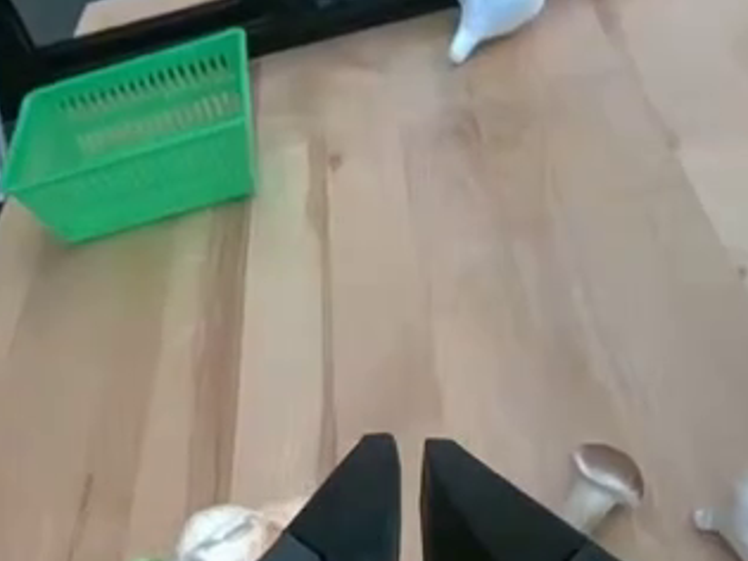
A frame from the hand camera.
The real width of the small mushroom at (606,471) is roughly 24 millimeters.
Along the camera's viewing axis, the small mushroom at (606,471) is 274 millimeters out.
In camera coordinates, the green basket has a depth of 437 millimeters.
